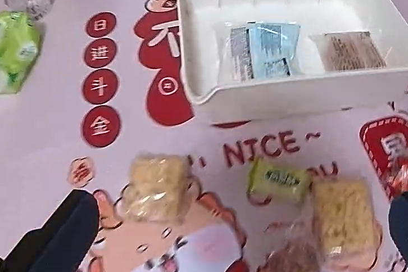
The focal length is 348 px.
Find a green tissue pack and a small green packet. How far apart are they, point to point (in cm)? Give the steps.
Green tissue pack: pixel (3, 51), depth ≈ 44.9 cm
Small green packet: pixel (277, 181), depth ≈ 37.9 cm
Gap in the image plane ≈ 44.4 cm
Depth gap = 44.9 - 37.9 = 7.0 cm
Total distance = √(gap in the image plane² + depth gap²) = √(44.4² + 7.0²) = 44.9 cm
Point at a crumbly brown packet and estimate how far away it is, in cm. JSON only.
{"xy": [292, 264], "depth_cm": 31.2}
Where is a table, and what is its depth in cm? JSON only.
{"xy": [6, 153], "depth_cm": 39.0}
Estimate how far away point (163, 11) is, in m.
0.570
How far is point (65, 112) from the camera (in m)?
0.437
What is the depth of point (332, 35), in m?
0.500
